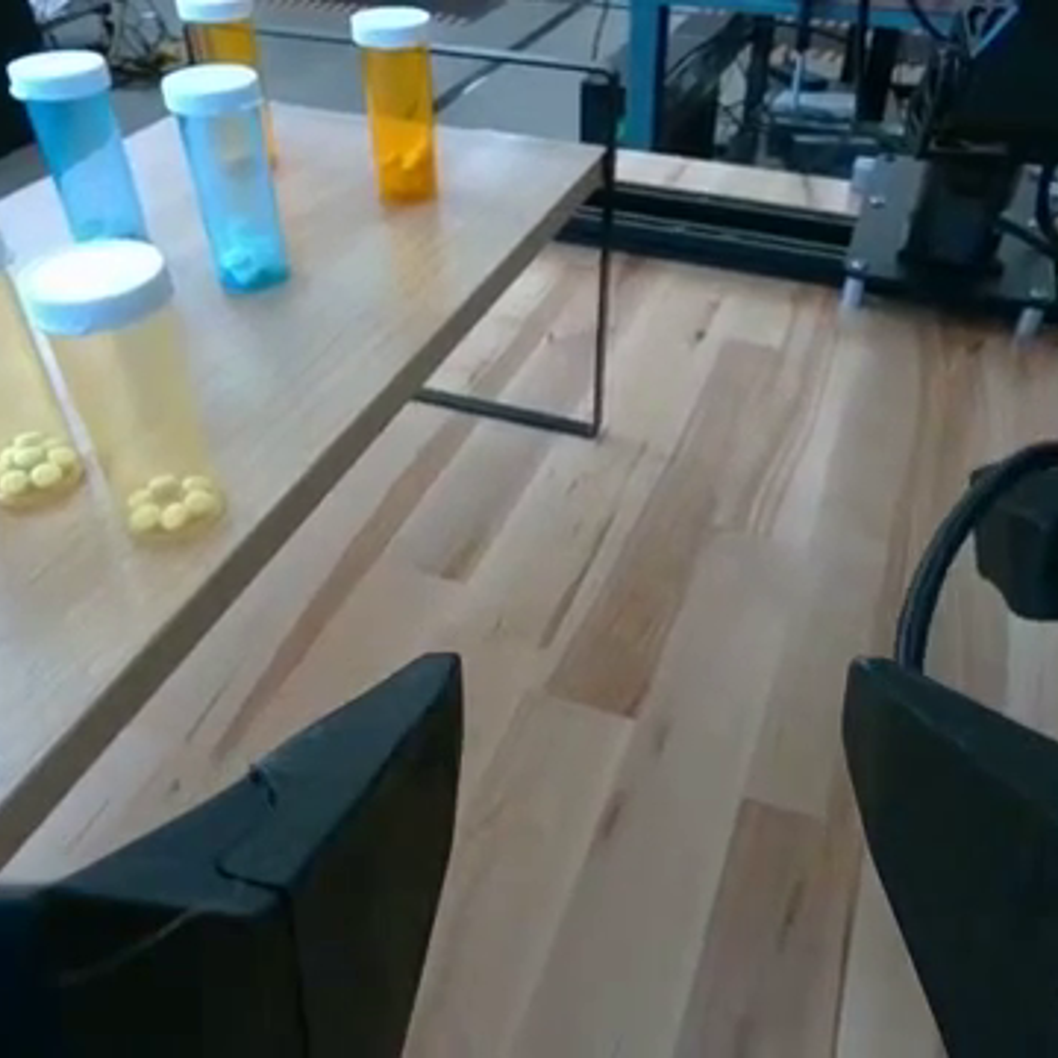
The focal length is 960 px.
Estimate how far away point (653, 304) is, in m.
0.600
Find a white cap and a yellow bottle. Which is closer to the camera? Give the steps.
White cap: pixel (98, 283), depth ≈ 17.8 cm
Yellow bottle: pixel (412, 130), depth ≈ 34.2 cm
Depths: 17.8 < 34.2
Closer: white cap
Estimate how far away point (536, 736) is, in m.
0.350
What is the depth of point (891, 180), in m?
0.677
